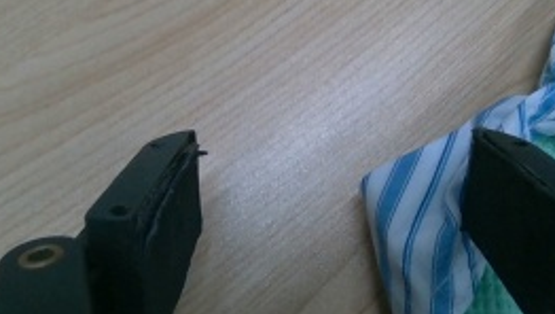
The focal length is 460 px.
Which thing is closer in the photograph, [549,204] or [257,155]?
[549,204]

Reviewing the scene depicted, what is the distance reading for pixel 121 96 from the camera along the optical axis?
0.129 metres

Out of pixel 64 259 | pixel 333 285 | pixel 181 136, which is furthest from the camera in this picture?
pixel 333 285

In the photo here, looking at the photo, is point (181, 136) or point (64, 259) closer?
point (64, 259)

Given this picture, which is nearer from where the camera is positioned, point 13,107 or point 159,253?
point 159,253

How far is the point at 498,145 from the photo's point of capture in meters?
0.082

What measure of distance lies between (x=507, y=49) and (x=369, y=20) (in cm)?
4.4

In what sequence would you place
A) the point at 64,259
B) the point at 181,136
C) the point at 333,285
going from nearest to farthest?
the point at 64,259, the point at 181,136, the point at 333,285

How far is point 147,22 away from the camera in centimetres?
13.6

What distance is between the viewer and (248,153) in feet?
0.415

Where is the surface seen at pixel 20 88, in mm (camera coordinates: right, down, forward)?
(-72, -19, 128)

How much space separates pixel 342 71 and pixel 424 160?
0.129 ft

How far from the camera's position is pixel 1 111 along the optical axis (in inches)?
4.97

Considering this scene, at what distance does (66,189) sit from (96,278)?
60 millimetres

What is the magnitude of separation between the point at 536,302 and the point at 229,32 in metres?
0.103

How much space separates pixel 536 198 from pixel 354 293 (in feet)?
0.193

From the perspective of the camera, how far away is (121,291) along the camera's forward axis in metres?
0.070

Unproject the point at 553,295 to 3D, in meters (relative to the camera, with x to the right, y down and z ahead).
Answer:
(0.041, 0.021, 0.068)

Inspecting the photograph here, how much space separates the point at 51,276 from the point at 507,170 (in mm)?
72

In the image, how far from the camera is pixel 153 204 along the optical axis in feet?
0.244

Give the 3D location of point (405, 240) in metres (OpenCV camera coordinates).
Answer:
(0.029, 0.019, 0.106)

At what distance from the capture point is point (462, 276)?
0.100m

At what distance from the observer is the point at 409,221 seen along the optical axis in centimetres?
10.7
